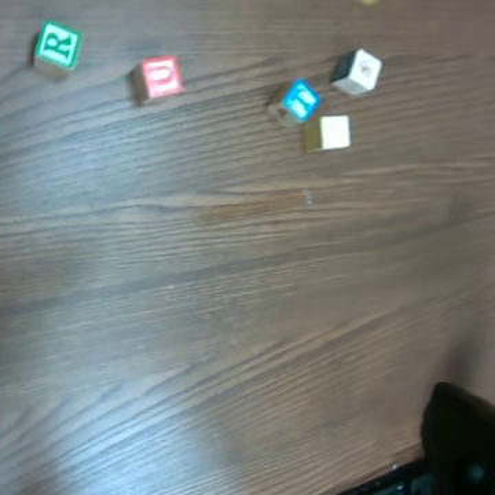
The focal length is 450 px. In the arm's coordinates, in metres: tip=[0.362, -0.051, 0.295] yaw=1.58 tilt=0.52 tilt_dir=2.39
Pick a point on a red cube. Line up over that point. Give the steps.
Red cube: at (157, 81)
Going straight down, the gripper lands at: (55, 256)
Offset right in the picture ≈ 0.079 m
Offset up in the picture ≈ 0.145 m
Picture right, in the arm's axes = (cos(yaw), sin(yaw)) = (cos(1.58), sin(1.58)) = (-0.009, 1.000)
Picture up, in the arm's axes = (-sin(yaw), cos(yaw)) = (-1.000, -0.009)
Move = offset right × picture right + offset up × picture up = 0.079 × (-0.009, 1.000) + 0.145 × (-1.000, -0.009) = (-0.146, 0.078) m
Target = tip + move = (0.362, -0.051) + (-0.146, 0.078) = (0.216, 0.027) m
Distance to move = √((-0.146)² + 0.078²) = 0.166 m
Lined up already (within 0.02 m)? 0.166 ≥ 0.02, so no
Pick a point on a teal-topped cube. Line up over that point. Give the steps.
Teal-topped cube: at (59, 39)
Going straight down, the gripper lands at: (55, 256)
Offset right in the picture ≈ 0.003 m
Offset up in the picture ≈ 0.169 m
Picture right, in the arm's axes = (cos(yaw), sin(yaw)) = (cos(1.58), sin(1.58)) = (-0.009, 1.000)
Picture up, in the arm's axes = (-sin(yaw), cos(yaw)) = (-1.000, -0.009)
Move = offset right × picture right + offset up × picture up = 0.003 × (-0.009, 1.000) + 0.169 × (-1.000, -0.009) = (-0.169, 0.001) m
Target = tip + move = (0.362, -0.051) + (-0.169, 0.001) = (0.193, -0.050) m
Distance to move = √((-0.169)² + 0.001²) = 0.169 m
Lined up already (within 0.02 m)? 0.169 ≥ 0.02, so no
